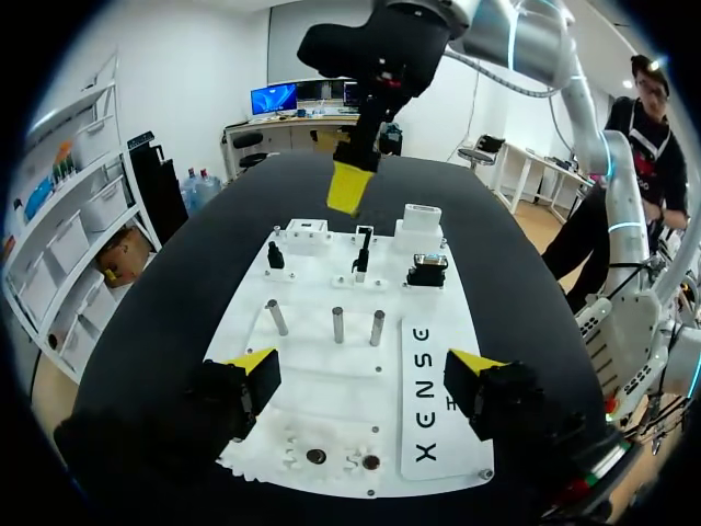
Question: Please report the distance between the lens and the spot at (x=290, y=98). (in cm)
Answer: Roughly 221.6 centimeters.

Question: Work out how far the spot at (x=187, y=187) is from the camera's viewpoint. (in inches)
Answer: Roughly 56.5 inches.

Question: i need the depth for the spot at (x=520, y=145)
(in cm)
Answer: Roughly 183.8 centimeters.

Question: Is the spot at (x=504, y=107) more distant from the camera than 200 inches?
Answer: No.

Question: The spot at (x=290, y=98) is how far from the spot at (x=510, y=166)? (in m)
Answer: Roughly 2.852 meters.

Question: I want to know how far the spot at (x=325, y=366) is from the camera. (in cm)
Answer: Roughly 17.0 centimeters.

